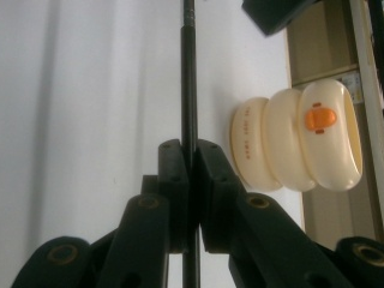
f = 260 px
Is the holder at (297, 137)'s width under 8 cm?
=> no
